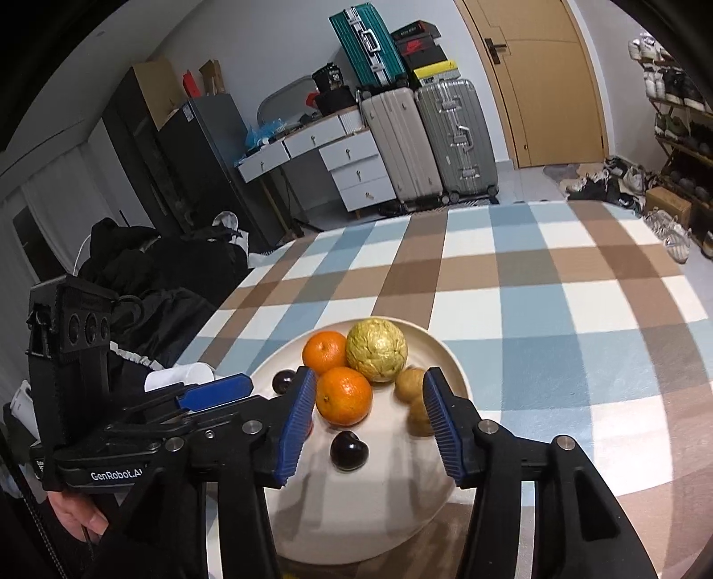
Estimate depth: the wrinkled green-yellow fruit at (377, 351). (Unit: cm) ~19.0 cm
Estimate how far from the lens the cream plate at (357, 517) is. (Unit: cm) ~13.8 cm
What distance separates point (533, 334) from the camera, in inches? ~7.8 in
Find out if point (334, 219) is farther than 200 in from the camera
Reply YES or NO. NO
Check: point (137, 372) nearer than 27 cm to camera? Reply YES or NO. NO
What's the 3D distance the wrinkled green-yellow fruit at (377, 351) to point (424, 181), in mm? ~1662 mm
